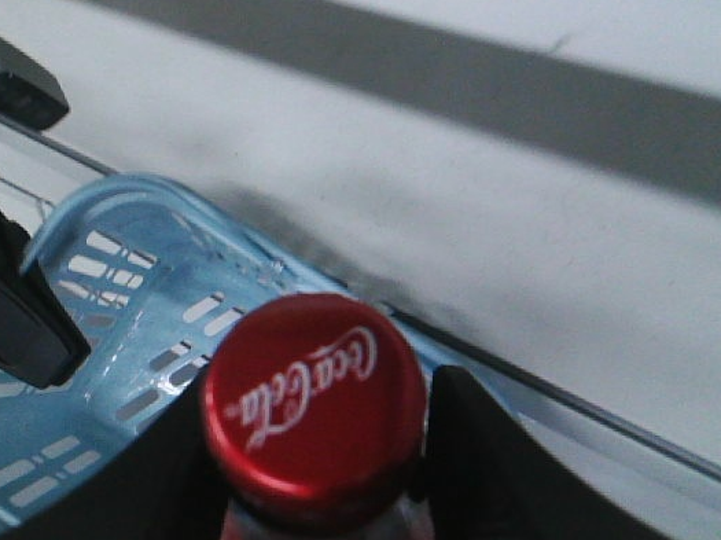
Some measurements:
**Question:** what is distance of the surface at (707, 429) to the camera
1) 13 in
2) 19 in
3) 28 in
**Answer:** 1)

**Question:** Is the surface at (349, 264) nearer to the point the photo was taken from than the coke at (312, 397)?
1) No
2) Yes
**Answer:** 1)

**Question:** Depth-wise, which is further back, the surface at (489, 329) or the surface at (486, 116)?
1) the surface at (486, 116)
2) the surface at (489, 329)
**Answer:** 1)

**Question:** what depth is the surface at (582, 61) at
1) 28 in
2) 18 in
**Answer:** 2)

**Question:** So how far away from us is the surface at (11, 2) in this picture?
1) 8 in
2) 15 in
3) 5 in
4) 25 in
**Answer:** 4)

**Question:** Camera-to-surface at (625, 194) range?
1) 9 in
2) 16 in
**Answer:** 2)

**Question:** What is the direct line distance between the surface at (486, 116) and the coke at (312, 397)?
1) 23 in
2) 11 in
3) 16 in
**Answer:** 3)

